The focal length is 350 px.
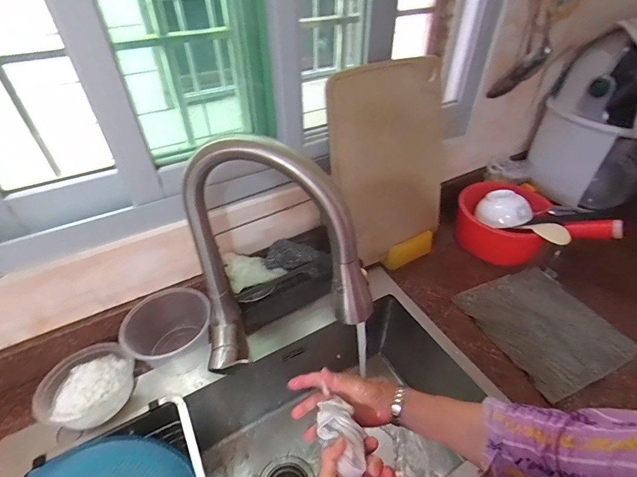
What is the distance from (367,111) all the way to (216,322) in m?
0.457

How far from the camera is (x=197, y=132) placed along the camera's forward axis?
1.544 m

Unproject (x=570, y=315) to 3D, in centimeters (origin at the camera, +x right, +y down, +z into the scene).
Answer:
(48.5, 14.8, 66.8)

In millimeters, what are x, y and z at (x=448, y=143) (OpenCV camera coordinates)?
(297, -219, 795)

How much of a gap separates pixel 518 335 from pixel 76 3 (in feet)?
2.692

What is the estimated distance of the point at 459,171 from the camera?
87.2cm

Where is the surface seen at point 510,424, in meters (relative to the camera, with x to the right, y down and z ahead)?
(0.214, 0.208, 0.388)

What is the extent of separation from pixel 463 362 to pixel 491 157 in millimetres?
566

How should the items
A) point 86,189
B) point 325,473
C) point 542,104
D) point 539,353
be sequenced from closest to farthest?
point 325,473 → point 86,189 → point 539,353 → point 542,104

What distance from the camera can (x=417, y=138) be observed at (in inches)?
28.80

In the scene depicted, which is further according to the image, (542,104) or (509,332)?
(542,104)

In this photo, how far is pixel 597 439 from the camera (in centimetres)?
31.1

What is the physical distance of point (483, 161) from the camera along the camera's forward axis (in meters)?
0.916

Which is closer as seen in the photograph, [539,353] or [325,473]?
[325,473]

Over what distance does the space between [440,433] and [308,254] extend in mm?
353

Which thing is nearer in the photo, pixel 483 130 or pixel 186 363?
pixel 186 363

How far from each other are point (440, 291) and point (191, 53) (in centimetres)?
126.2

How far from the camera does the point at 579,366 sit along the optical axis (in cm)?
59.8

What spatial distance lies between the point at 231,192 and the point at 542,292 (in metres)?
0.646

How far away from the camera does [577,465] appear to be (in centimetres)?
32.4

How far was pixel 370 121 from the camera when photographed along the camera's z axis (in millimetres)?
663

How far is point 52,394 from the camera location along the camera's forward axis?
1.744ft

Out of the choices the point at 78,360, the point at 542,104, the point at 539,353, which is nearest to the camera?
the point at 78,360
